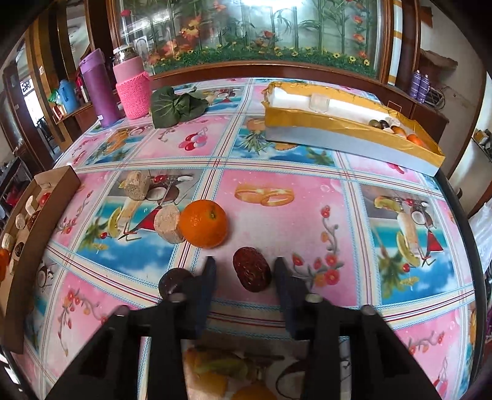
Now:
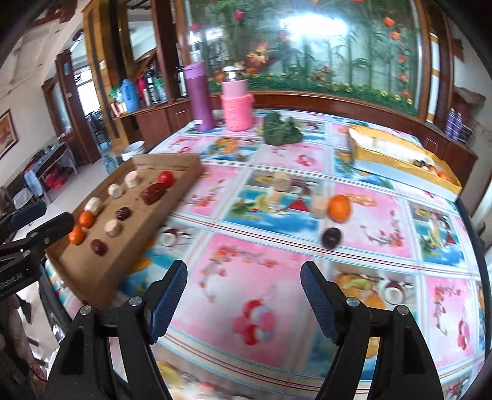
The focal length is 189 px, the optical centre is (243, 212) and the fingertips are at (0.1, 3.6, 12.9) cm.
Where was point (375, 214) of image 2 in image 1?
[288, 219]
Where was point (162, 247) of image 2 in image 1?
[38, 288]
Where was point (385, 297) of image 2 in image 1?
[279, 389]
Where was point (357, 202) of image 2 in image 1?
[255, 200]
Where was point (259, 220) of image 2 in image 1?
[104, 251]
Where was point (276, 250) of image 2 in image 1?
[111, 298]
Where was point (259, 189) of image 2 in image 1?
[117, 200]
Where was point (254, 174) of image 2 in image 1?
[120, 177]
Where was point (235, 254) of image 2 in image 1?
[78, 301]
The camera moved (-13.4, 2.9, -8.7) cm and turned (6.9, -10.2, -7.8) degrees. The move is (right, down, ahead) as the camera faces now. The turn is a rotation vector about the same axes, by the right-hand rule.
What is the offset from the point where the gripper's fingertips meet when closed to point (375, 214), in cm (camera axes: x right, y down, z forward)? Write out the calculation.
In image 1: (288, 219)
Lens distortion: too large to triangulate
Estimated depth ≈ 23.1 cm
Right of the camera ≈ 19.6 cm
Down from the camera ≈ 0.3 cm
Offset = (right, down, depth) − fingertips = (19.6, 0.3, 23.1) − (0.1, 3.6, 12.9) = (19.5, -3.3, 10.2) cm
Between the fingers? no
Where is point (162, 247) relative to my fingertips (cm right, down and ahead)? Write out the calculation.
In image 1: (38, 288)
Lens distortion: too large to triangulate
Estimated depth ≈ 22.9 cm
Right of the camera ≈ -10.6 cm
Down from the camera ≈ 4.6 cm
Offset = (right, down, depth) − fingertips = (-10.6, 4.6, 22.9) − (0.1, 3.6, 12.9) = (-10.7, 1.0, 10.0) cm
Between the fingers? no
